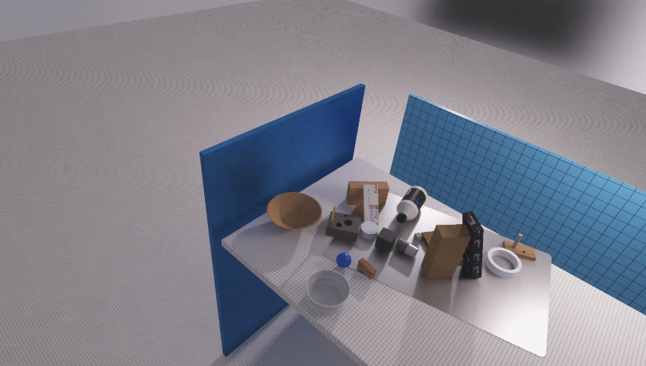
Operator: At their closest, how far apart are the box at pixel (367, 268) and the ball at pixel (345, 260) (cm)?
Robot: 1.9 cm.
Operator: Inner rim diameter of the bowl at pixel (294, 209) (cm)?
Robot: 16.1 cm.
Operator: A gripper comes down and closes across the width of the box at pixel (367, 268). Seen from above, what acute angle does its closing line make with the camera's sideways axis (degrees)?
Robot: 43°.
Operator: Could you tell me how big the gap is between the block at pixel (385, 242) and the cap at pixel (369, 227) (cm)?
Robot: 1.1 cm.
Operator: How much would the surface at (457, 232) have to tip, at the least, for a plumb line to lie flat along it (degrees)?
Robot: 89°.
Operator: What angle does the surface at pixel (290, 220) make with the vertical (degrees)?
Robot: 90°.
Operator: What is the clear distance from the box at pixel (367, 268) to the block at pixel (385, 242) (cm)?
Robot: 8.4 cm.
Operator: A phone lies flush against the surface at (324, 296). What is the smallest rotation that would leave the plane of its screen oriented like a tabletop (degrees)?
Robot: 0°.
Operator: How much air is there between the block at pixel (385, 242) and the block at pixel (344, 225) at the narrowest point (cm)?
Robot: 5.5 cm.
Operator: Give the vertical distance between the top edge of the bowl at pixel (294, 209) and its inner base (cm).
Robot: 4.3 cm.
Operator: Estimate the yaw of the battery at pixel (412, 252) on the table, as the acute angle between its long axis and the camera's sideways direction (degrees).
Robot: 39°.
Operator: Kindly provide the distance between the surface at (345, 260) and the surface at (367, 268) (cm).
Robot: 6.3 cm.
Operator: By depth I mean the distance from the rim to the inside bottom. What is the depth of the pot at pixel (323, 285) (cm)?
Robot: 4.6 cm.
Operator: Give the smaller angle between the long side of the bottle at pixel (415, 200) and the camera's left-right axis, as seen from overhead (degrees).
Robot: 59°.
